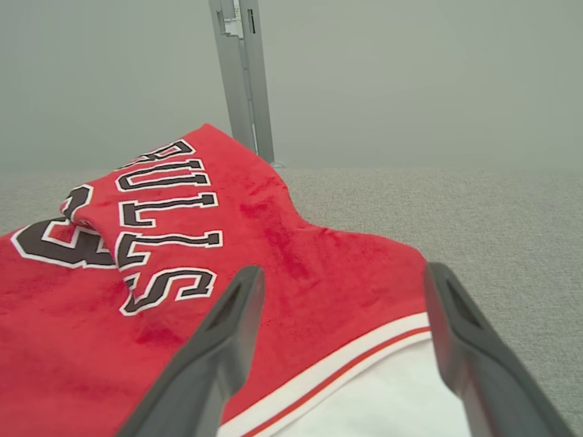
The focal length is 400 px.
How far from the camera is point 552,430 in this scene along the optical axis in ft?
0.18

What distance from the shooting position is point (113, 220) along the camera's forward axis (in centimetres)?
26.8

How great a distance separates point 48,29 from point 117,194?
58.7cm

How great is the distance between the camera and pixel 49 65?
0.73 m

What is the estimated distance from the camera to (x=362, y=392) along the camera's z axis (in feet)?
0.62

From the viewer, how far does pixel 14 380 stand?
203 mm

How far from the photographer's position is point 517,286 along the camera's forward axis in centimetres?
25.1

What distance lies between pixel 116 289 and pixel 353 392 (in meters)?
0.16

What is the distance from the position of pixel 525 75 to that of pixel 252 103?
0.48 m

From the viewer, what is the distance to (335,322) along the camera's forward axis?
21.7cm

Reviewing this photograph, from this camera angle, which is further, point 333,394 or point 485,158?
point 485,158

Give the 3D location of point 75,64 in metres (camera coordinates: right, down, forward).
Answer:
(-0.373, -0.265, 0.729)

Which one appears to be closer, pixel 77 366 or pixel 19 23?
pixel 77 366

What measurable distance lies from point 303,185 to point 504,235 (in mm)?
195

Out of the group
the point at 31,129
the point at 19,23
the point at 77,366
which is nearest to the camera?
the point at 77,366

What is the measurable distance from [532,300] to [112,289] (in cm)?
26.6

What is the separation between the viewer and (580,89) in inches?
25.51

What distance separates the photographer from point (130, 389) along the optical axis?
0.640ft

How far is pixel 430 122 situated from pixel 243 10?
368 millimetres

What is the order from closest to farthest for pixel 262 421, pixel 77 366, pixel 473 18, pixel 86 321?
pixel 262 421
pixel 77 366
pixel 86 321
pixel 473 18

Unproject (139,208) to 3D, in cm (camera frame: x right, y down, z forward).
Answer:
(-10.2, -0.6, 27.7)

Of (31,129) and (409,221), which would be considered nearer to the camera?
(409,221)

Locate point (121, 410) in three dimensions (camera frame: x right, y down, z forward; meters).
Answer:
(-0.080, 0.091, 0.188)
